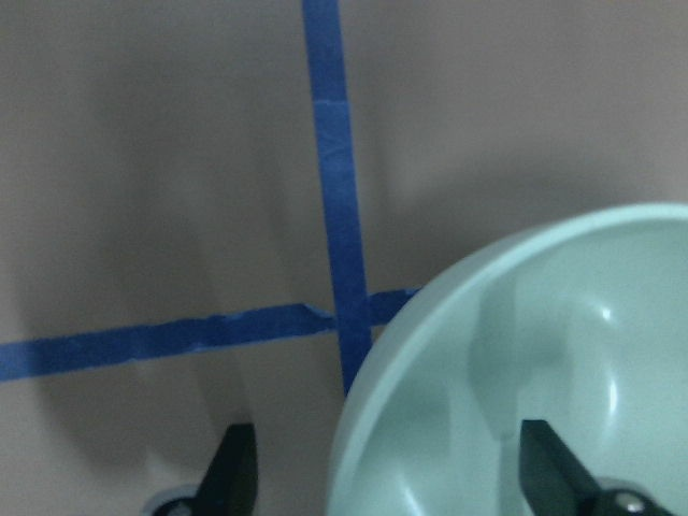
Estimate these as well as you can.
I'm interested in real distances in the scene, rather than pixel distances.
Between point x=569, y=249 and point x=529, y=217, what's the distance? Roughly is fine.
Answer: 0.02 metres
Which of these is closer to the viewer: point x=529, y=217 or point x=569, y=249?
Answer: point x=569, y=249
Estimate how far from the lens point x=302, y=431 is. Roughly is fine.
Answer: 0.15 metres
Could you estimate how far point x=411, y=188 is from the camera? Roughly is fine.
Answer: 0.14 metres
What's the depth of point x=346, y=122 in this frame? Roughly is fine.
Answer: 0.14 metres
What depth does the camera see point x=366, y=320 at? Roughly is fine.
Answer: 0.15 metres
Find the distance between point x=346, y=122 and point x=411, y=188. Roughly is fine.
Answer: 0.03 metres
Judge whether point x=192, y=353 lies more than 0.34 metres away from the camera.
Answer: no
